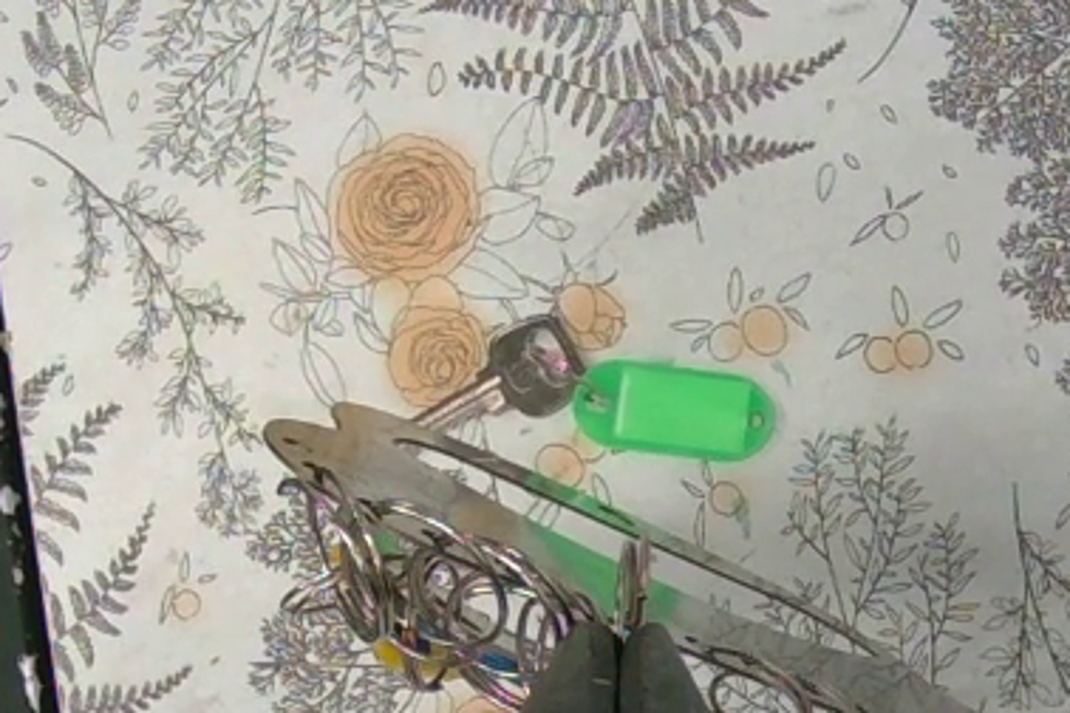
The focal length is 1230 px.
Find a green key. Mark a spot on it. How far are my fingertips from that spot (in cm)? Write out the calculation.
Where the fingertips would meet: pixel (619, 651), depth ~ 14.9 cm
Green key: pixel (660, 408), depth ~ 30.0 cm
Forward = object depth - fingertip depth = 30.0 - 14.9 = 15.1 cm
Right of the fingertips ~ 0.9 cm
Down from the fingertips ~ -4.1 cm
Distance = sqrt(forward**2 + right**2 + down**2) = sqrt(15.1**2 + 0.9**2 + (-4.1)**2) = 15.7 cm
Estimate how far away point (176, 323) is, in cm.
32.2
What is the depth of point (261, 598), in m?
0.310
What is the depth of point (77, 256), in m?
0.327
